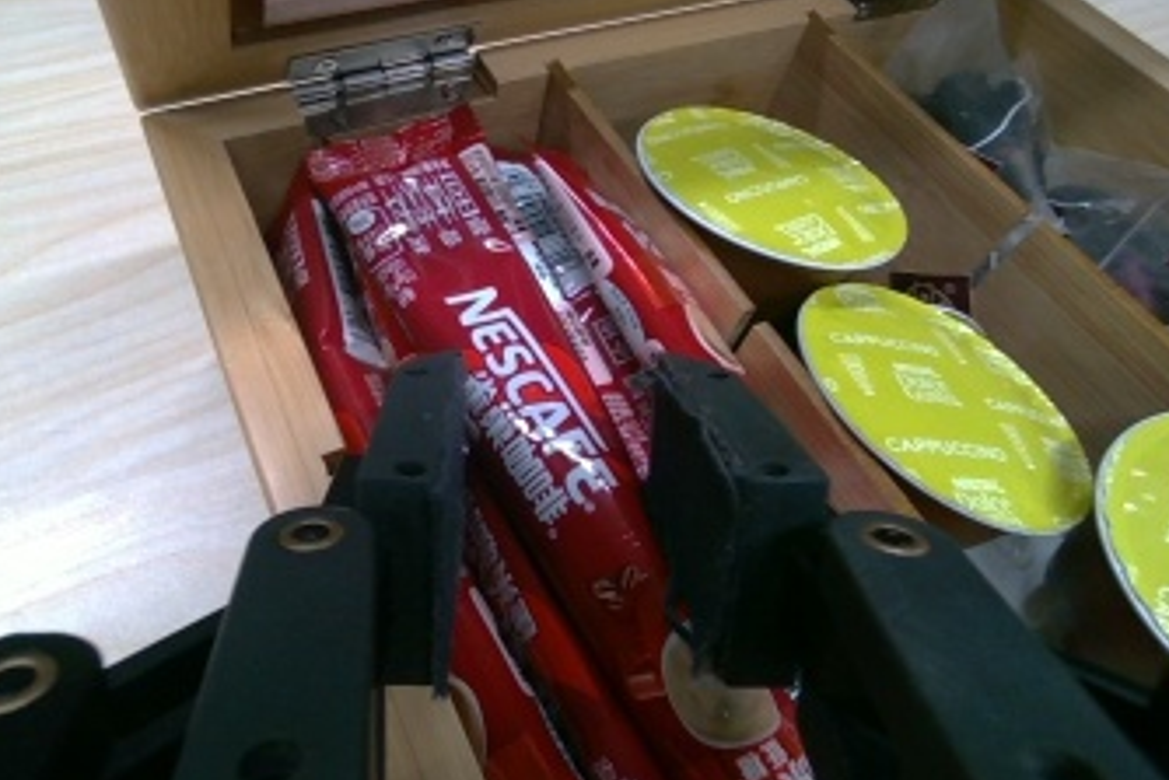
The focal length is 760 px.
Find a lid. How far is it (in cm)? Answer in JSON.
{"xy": [946, 410], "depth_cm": 11.8}
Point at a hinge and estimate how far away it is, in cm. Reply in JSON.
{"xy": [365, 85], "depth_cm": 14.4}
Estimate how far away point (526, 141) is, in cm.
15.9
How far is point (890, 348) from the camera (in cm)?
12.5
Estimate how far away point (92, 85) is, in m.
0.25
